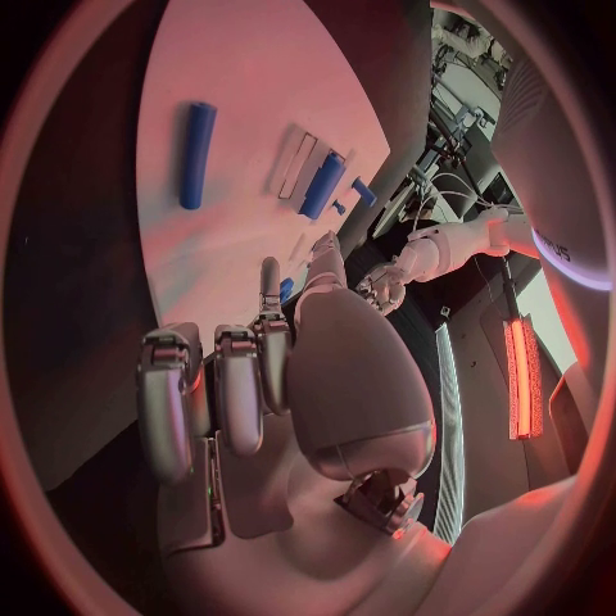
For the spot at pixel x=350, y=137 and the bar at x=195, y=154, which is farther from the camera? The spot at pixel x=350, y=137 lies farther out.
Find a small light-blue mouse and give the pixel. I can't answer that: there isn't a small light-blue mouse in the photo.
